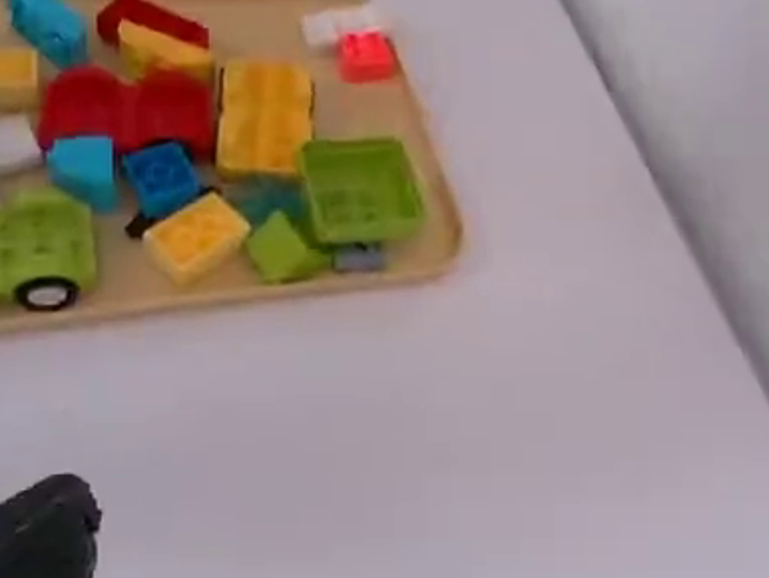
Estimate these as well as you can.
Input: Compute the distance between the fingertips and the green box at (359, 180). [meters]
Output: Close to 0.383 metres.
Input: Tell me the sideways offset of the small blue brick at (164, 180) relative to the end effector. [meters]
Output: Something like 0.168 metres to the left.
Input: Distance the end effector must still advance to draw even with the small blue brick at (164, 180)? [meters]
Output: 0.334 metres from the fingertips.
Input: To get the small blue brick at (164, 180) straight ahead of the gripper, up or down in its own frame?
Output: Shift down.
